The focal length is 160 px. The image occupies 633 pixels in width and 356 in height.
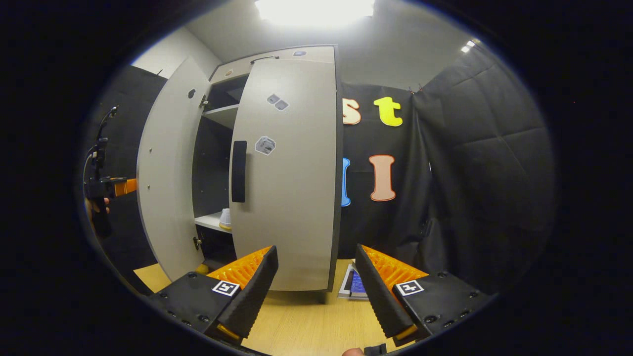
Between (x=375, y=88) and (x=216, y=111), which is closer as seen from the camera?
(x=216, y=111)

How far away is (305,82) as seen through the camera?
0.35 meters

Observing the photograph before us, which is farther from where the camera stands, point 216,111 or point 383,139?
point 383,139

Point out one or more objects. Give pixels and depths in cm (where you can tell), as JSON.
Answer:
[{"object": "floor", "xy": [306, 326]}, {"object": "cabinet doors", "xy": [292, 173], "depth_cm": 34.9}]

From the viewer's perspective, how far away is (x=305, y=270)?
1.178ft

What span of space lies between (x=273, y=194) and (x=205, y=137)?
415 millimetres

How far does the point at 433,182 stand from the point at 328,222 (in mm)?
866

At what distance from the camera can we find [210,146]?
50.6 cm

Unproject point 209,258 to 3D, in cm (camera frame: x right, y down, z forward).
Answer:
(-41.7, 33.7, 43.0)

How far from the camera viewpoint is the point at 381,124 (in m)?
0.95

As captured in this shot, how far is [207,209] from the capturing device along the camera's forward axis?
503 millimetres

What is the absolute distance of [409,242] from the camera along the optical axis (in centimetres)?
88.3

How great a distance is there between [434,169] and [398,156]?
0.27 meters

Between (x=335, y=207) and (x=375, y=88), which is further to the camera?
(x=375, y=88)

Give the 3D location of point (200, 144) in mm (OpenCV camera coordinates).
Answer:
(-430, -155, 444)

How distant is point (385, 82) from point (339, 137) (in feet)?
3.62

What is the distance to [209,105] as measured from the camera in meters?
0.43

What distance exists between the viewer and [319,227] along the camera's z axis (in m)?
0.36
